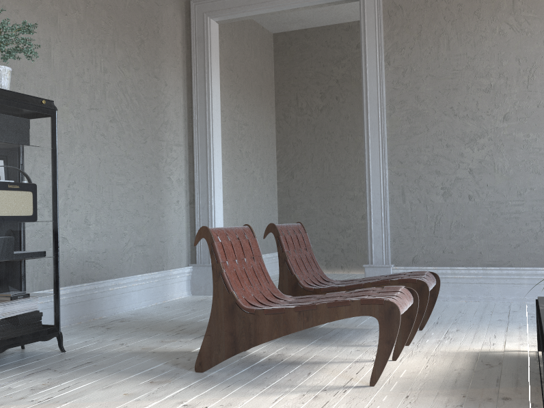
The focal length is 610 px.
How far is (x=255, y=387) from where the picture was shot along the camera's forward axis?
2677 millimetres

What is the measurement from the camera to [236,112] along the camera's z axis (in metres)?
7.22

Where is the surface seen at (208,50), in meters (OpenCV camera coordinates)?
(-0.64, -1.54, 6.05)

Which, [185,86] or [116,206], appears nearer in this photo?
[116,206]

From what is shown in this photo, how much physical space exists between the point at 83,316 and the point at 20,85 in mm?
1741

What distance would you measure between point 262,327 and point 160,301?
9.47 feet

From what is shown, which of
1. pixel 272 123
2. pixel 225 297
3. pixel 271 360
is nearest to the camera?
pixel 225 297

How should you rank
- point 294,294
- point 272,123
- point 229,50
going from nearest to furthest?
point 294,294 → point 229,50 → point 272,123

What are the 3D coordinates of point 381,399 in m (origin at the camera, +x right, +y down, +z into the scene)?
(0.44, 0.79, 2.45)

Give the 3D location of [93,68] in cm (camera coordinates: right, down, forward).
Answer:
(-142, -108, 483)

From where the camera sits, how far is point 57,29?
446 centimetres

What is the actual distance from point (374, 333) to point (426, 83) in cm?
246

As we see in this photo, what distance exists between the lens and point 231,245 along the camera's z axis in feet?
10.1

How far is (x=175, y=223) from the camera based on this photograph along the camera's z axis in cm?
587

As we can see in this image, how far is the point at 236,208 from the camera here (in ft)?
23.4

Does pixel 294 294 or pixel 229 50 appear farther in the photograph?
pixel 229 50

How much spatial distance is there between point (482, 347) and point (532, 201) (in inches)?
79.6

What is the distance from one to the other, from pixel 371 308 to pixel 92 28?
11.2ft

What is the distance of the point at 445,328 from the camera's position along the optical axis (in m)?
3.91

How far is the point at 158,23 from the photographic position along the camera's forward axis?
572cm

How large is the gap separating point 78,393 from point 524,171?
12.6 ft

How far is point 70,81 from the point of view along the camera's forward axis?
4570mm
